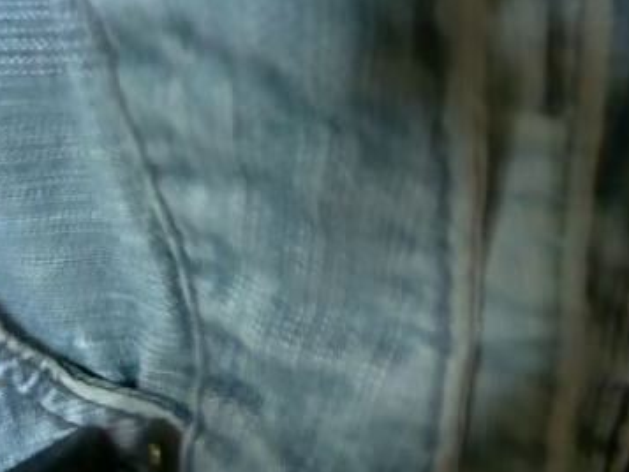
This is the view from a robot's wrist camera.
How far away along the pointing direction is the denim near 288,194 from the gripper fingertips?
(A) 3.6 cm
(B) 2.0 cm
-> B
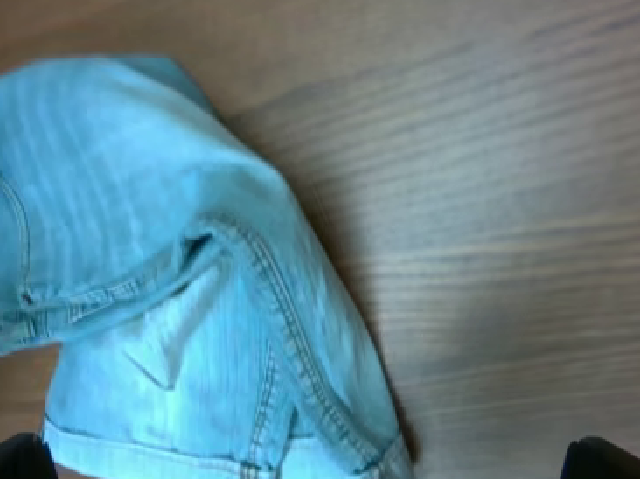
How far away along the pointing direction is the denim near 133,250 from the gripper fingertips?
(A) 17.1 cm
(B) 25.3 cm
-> B
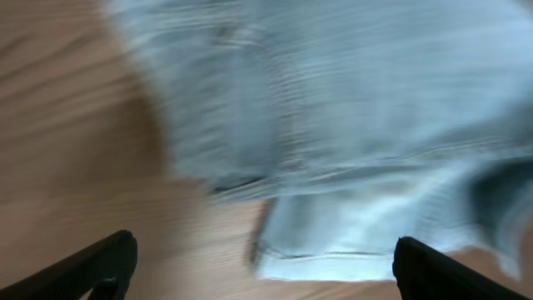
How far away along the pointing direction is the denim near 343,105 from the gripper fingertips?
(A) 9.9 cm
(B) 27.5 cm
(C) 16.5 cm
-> C
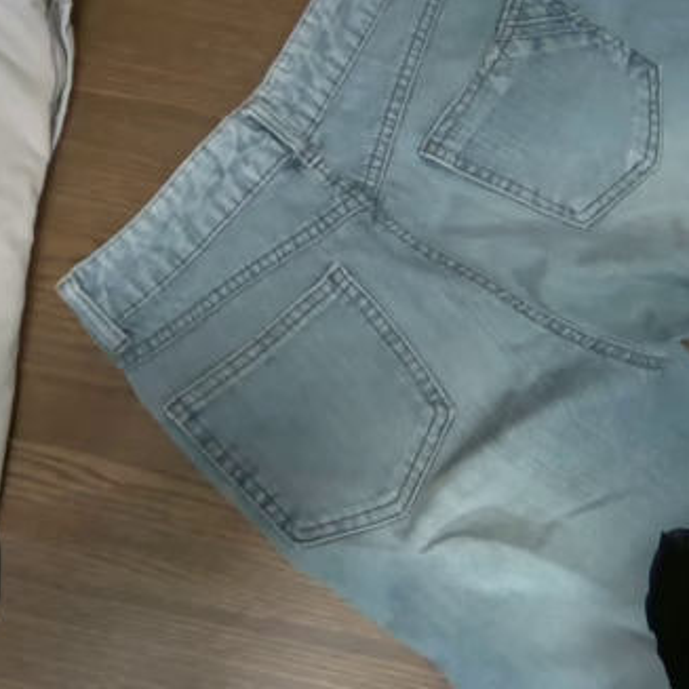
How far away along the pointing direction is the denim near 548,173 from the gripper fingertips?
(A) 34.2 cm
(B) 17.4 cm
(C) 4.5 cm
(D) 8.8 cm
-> A
